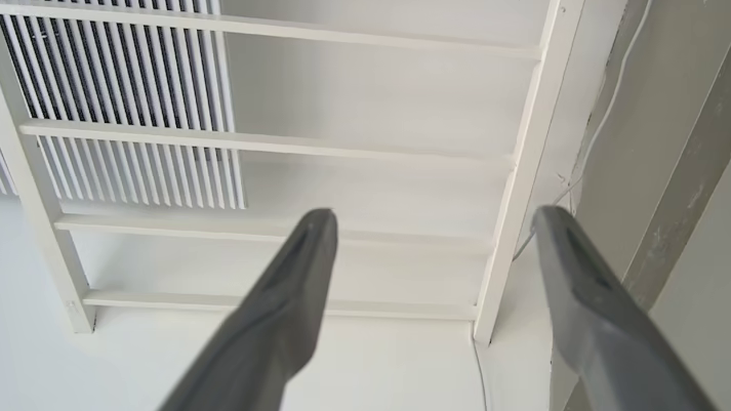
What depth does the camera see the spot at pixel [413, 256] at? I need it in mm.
About 1104 mm.

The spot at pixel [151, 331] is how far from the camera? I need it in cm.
About 110.2 cm.

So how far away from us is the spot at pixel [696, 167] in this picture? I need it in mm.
About 645 mm.

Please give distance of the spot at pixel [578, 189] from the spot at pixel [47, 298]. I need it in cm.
About 112.7 cm.

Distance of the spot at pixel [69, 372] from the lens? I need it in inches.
About 42.7 in.

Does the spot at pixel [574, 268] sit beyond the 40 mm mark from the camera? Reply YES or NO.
YES.

